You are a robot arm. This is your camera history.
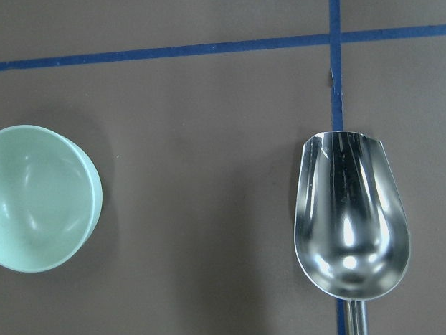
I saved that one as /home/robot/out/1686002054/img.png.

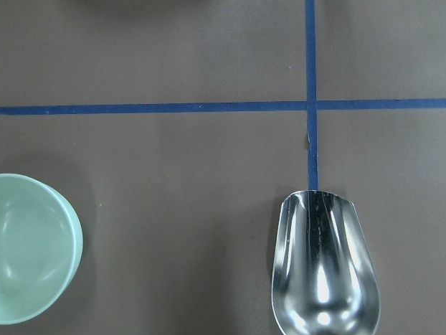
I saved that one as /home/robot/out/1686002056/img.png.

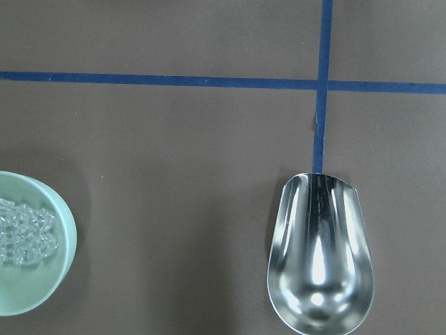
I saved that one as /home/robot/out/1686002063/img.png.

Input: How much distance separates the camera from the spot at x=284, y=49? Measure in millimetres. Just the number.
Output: 336
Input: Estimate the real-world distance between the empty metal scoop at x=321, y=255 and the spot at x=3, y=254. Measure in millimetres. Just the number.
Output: 326
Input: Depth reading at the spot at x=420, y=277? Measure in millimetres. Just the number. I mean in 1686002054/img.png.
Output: 316
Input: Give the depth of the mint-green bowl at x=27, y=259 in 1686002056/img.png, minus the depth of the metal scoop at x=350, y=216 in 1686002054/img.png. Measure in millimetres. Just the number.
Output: 48
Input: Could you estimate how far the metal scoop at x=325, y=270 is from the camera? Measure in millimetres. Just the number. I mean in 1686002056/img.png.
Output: 316
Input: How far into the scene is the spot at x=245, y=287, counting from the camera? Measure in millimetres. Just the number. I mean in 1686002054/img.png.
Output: 338
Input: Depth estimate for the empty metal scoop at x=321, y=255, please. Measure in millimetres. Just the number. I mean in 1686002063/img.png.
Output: 318
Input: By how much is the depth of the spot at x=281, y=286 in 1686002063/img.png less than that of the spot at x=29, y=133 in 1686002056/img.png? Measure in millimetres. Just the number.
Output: 48
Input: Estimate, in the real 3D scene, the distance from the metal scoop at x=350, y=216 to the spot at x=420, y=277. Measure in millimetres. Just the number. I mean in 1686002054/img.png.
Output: 95
